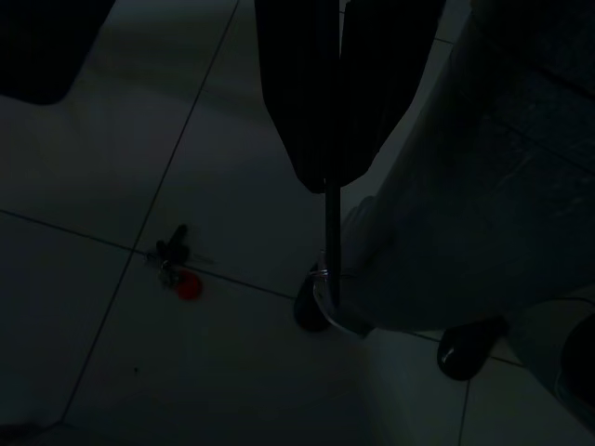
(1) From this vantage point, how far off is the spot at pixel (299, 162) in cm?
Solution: 8.9 cm
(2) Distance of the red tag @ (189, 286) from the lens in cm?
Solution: 55.7 cm
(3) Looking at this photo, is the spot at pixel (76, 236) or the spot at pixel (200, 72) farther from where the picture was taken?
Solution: the spot at pixel (200, 72)
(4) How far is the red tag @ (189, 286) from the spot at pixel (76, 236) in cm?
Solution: 20.9 cm
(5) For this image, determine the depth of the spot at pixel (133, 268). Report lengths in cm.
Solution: 57.7 cm
